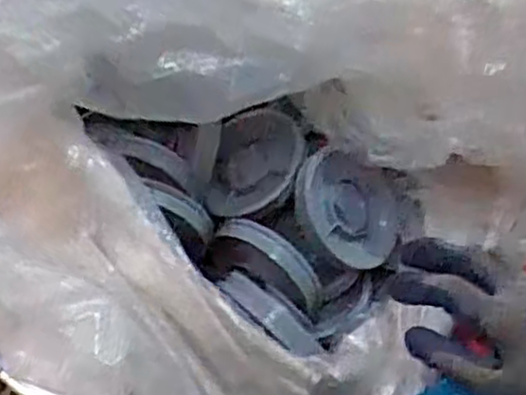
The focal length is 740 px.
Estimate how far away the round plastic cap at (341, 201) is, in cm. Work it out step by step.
Opposite edges: (345, 151), (346, 269)
Actual size ~ 12.9 cm
Size in the image = sqrt((346 - 345)**2 + (269 - 151)**2) = 118 px
Distance = focal length * actual size / size in the image = 740 * 12.9 / 118 = 80.9 cm
